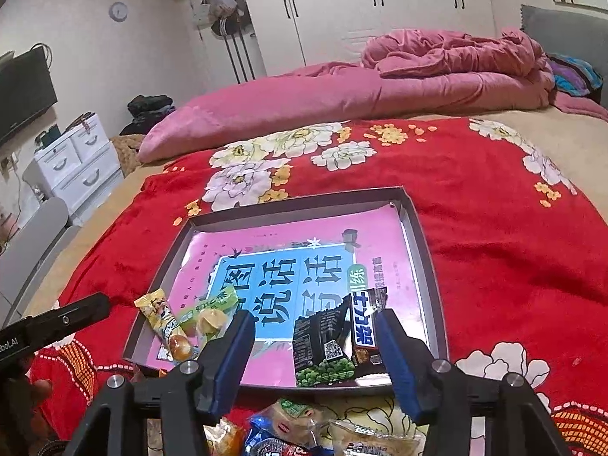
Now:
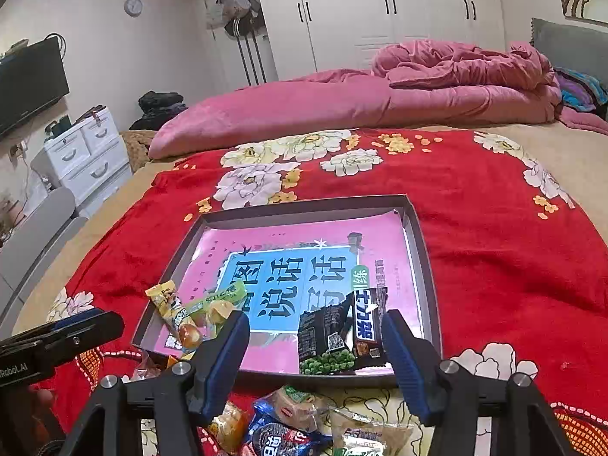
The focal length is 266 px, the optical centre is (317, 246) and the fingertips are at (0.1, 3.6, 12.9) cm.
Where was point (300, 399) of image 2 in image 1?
[297, 413]
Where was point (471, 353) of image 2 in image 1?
[479, 355]
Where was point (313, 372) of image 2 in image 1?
[311, 383]
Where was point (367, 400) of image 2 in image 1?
[369, 411]
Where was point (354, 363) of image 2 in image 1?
[354, 371]
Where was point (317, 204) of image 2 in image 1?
[309, 201]
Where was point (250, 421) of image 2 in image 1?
[246, 437]
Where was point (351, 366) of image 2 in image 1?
[351, 375]
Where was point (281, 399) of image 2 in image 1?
[277, 414]
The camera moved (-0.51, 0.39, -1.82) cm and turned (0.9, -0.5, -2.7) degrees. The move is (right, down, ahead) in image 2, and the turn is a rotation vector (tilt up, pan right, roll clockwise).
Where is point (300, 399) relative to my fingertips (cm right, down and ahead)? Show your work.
In image 1: (297, 413)
Lens distortion: too large to triangulate
Depth by eye: about 17.5 cm
Right of the camera: about -1.3 cm
Down from the camera: about 11.4 cm
Offset = (right, down, depth) - fingertips = (-1.3, 11.4, 17.5) - (0.1, 3.6, 12.9) = (-1.4, 7.8, 4.6) cm
Between the fingers? no
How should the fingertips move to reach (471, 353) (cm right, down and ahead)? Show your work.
In image 1: (479, 355)
Lens distortion: too large to triangulate
Depth by eye: about 18.4 cm
Right of the camera: about 13.1 cm
Down from the camera: about 9.1 cm
Offset = (right, down, depth) - fingertips = (13.1, 9.1, 18.4) - (0.1, 3.6, 12.9) = (13.0, 5.5, 5.5) cm
Between the fingers? no
